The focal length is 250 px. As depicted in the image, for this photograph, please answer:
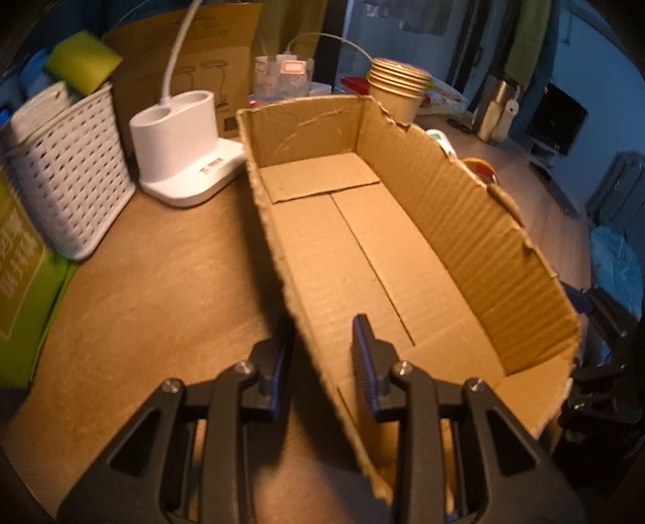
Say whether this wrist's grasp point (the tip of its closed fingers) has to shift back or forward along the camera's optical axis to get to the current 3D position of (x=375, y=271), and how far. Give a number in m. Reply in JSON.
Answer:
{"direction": "forward", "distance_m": 0.025}

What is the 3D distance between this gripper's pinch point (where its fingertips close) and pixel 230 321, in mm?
51

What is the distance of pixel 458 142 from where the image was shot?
0.35m

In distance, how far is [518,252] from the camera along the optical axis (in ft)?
0.34

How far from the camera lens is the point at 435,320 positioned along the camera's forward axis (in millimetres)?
138

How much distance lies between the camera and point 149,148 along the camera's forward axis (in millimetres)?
156

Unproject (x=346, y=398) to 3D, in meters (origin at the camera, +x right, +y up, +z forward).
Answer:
(0.013, -0.070, 0.113)

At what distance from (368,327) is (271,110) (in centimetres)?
17.2

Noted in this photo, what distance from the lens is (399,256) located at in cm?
16.3

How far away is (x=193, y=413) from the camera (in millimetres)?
63

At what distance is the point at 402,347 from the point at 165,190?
0.21 metres

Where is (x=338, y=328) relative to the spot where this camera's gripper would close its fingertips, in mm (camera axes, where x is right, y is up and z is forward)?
(10, -3, 4)

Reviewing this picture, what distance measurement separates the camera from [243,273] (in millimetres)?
153

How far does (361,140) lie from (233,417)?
22.7cm

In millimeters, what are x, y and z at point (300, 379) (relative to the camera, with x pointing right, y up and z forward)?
(-10, -63, 119)

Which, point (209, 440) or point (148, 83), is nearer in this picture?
point (209, 440)

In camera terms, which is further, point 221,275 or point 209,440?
point 221,275

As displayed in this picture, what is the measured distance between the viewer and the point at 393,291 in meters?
0.15

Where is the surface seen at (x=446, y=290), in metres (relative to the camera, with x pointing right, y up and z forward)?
(0.084, -0.020, 0.149)

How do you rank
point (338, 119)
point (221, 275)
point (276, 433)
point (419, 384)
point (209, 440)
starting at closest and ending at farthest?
1. point (209, 440)
2. point (419, 384)
3. point (276, 433)
4. point (221, 275)
5. point (338, 119)

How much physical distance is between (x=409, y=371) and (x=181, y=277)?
0.14m

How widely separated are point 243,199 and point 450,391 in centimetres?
19.2

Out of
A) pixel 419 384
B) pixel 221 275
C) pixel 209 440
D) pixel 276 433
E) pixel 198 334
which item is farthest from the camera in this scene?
pixel 221 275

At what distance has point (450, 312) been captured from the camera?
141mm

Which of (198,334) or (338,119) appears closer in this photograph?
(198,334)

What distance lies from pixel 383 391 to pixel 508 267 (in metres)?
0.10

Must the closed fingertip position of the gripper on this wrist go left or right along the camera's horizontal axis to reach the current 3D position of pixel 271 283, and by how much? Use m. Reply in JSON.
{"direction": "left", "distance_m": 0.030}
